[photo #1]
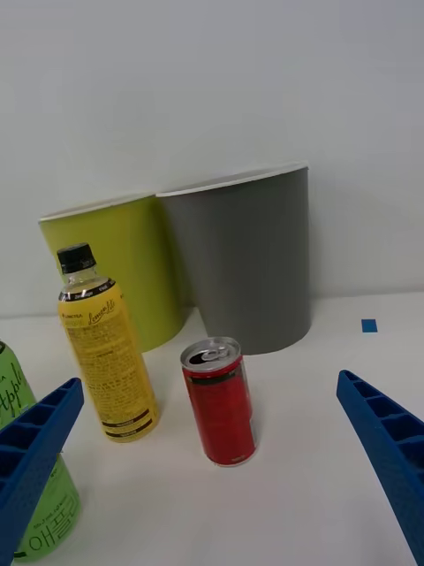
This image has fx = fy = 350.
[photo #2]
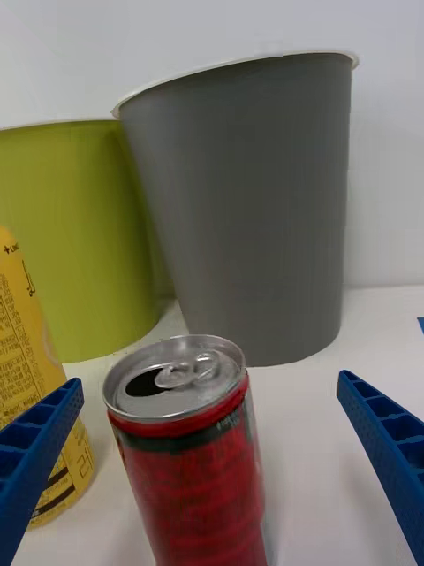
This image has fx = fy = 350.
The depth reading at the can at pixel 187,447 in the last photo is 4.2 inches.
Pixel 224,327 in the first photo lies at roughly 18.4 inches from the camera.
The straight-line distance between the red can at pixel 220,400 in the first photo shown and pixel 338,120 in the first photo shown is 16.7 inches.
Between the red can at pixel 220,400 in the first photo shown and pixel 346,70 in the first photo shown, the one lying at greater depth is pixel 346,70 in the first photo shown.
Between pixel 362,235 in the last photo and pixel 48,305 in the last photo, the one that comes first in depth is pixel 48,305 in the last photo.
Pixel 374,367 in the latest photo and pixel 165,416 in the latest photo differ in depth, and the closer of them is pixel 165,416 in the latest photo.
